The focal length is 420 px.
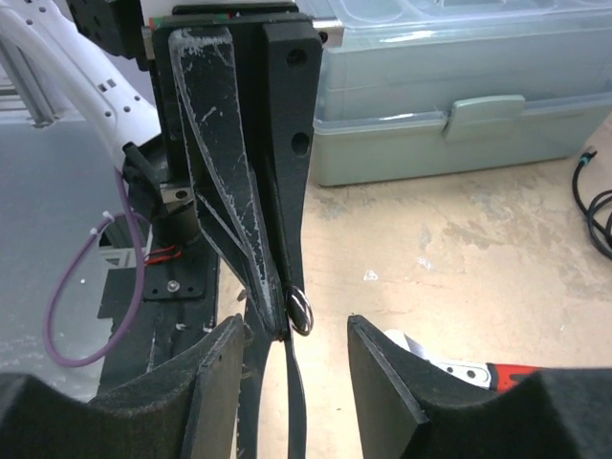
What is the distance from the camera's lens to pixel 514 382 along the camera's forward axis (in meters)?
0.40

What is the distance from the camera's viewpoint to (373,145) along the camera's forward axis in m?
0.53

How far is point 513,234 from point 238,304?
359mm

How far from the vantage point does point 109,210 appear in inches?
21.75

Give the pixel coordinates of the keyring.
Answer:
[299,311]

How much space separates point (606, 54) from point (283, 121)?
524mm

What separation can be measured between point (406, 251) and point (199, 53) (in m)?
0.42

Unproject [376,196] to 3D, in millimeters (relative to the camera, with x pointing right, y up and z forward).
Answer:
(97, 45, 577)

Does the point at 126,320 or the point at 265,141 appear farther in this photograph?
the point at 126,320

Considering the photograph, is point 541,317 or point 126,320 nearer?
point 126,320

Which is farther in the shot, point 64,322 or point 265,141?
point 64,322

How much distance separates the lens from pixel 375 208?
22.16 inches

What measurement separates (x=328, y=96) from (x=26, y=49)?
1.016 ft

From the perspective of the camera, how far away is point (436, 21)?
17.67 inches

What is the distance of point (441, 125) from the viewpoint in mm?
507

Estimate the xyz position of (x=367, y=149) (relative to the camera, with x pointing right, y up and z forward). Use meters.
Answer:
(0.078, 0.101, 0.529)

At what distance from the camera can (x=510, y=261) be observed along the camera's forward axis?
508 mm

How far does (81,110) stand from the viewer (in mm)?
410
